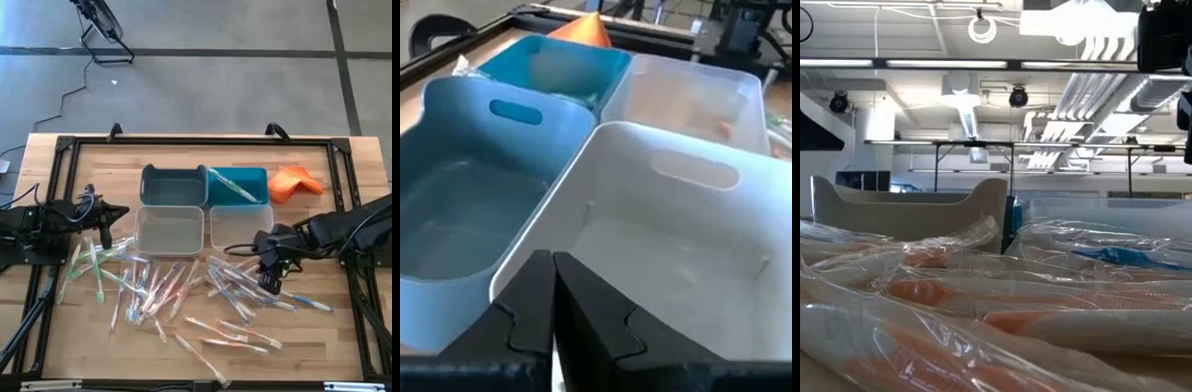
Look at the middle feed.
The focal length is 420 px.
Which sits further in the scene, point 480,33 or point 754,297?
point 480,33

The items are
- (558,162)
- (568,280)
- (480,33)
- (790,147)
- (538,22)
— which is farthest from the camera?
(538,22)

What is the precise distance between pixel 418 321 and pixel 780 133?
0.44 metres

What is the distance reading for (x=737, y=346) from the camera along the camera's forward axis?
26.6cm

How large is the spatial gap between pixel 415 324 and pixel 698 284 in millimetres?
190

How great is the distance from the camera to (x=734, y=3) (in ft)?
2.14

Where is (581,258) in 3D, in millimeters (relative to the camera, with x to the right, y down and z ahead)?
(-12, 44, 300)

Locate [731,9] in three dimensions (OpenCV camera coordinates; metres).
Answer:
(0.195, -0.274, 0.668)

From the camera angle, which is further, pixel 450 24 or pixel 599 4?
pixel 599 4

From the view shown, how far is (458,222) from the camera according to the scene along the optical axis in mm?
307

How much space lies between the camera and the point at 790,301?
0.791ft

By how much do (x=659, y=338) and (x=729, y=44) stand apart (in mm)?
682

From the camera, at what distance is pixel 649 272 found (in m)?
0.30

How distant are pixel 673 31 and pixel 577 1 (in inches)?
159.91

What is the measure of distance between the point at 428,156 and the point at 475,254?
0.10 m

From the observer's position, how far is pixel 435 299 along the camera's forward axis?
0.572 ft

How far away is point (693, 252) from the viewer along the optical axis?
0.33m

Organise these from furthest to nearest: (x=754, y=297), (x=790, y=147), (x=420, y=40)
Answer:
1. (x=420, y=40)
2. (x=790, y=147)
3. (x=754, y=297)

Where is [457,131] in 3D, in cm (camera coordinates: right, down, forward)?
(-12.0, -5.7, 34.8)

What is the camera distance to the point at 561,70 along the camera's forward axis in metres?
0.50

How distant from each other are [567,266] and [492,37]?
0.65 meters

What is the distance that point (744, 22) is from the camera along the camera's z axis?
2.146ft

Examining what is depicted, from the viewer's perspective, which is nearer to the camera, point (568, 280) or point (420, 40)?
point (568, 280)
